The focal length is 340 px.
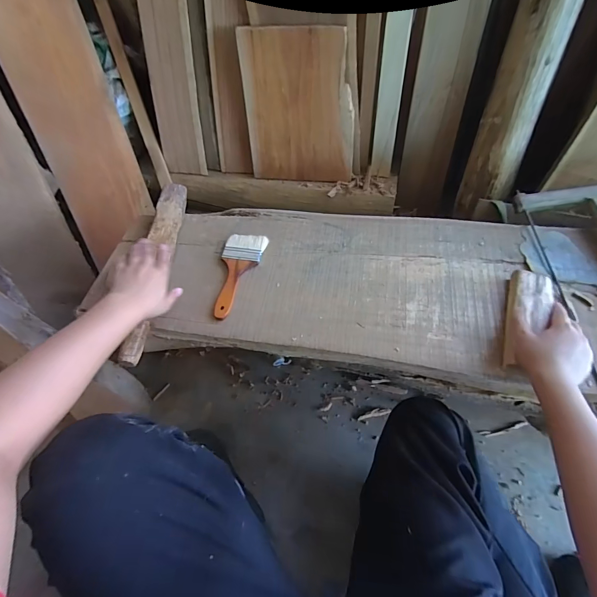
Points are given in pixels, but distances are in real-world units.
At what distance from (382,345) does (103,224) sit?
0.770 meters

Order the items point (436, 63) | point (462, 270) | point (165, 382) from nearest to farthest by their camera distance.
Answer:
1. point (462, 270)
2. point (436, 63)
3. point (165, 382)

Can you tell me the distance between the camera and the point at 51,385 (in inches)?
13.01

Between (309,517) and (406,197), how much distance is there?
30.47 inches

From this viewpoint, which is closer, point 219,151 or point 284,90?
point 284,90

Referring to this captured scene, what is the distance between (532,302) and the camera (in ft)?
1.703

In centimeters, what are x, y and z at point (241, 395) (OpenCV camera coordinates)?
(-13.8, 23.5, 82.8)

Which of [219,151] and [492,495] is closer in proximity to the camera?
[492,495]

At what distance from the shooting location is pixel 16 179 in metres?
0.670

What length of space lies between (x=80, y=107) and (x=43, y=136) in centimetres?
11.1

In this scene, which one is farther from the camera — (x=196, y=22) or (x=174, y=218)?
(x=196, y=22)

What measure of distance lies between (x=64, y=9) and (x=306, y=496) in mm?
1217

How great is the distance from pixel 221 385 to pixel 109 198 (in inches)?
21.98

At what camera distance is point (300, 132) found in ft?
2.656

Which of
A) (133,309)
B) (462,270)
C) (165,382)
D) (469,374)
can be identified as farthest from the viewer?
(165,382)

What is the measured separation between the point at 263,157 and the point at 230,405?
2.024 ft

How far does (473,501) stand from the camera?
0.472 m

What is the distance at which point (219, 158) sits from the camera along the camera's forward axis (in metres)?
0.911

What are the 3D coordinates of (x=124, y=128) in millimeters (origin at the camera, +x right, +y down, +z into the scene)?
(-445, -434, 874)

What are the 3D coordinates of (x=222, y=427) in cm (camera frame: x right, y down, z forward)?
(-17.6, 29.7, 79.1)

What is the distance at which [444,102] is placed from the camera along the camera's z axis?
0.749m

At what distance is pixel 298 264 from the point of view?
2.066 feet

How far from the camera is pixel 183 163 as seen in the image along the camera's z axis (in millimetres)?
919
